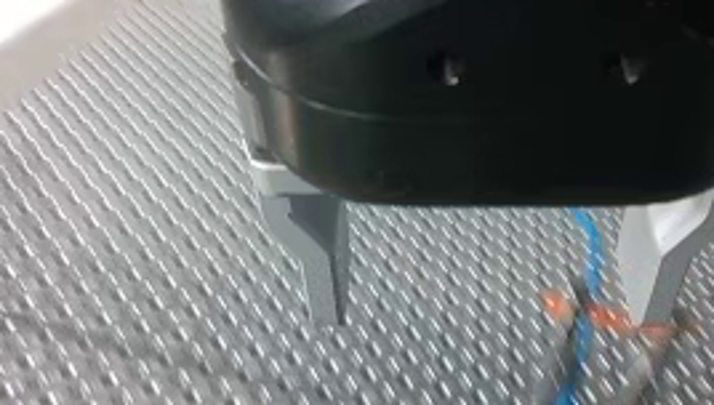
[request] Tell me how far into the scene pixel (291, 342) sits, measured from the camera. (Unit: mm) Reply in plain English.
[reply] The z-distance from the camera to pixel (291, 342) is 437 mm.
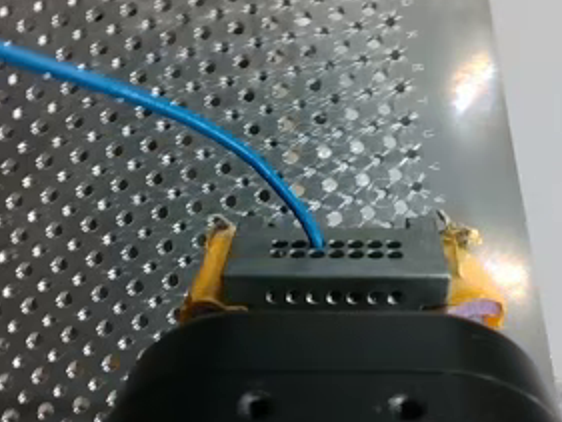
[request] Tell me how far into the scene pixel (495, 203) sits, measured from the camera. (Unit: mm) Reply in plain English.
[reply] The z-distance from the camera to pixel (495, 203) is 359 mm.
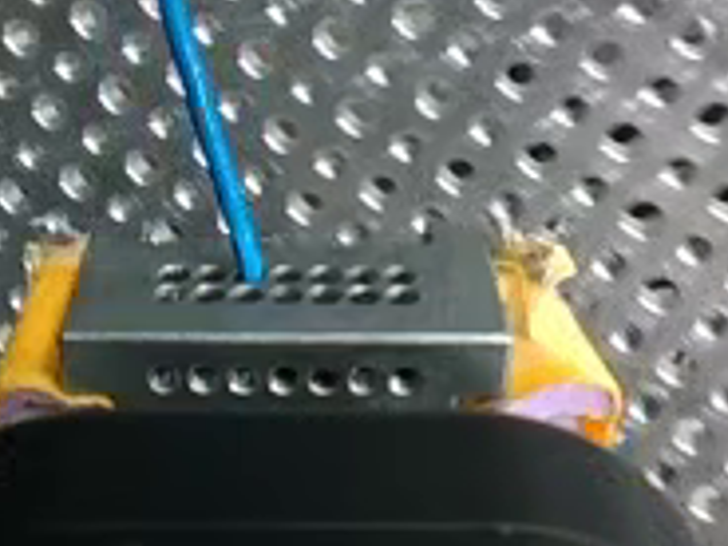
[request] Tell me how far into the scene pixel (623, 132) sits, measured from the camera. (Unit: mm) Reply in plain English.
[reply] The z-distance from the camera to pixel (623, 132) is 287 mm.
